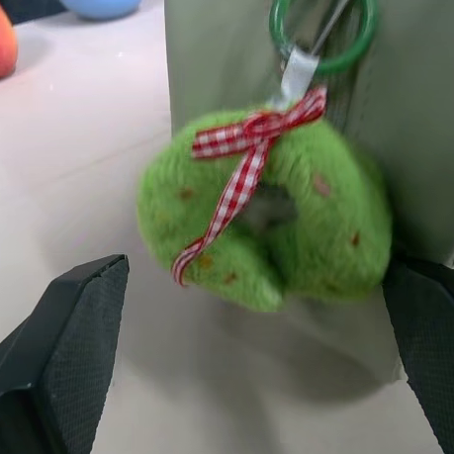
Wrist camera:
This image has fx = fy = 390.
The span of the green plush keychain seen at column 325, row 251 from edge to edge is 7 cm.
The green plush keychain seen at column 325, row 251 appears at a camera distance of 9 cm.
